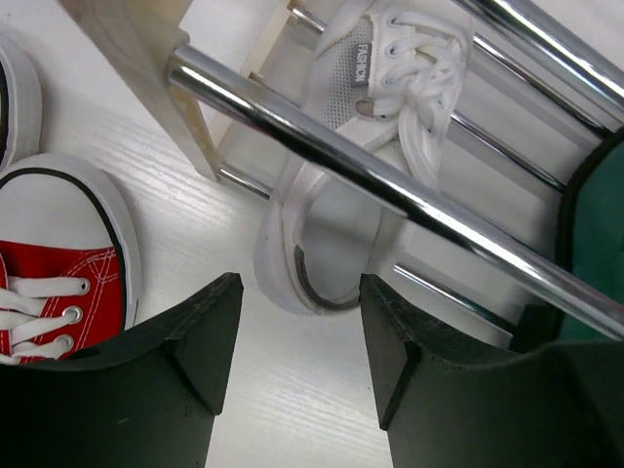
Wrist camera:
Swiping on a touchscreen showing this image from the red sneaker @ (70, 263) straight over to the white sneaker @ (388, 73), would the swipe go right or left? right
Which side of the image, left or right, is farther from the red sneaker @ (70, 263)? right
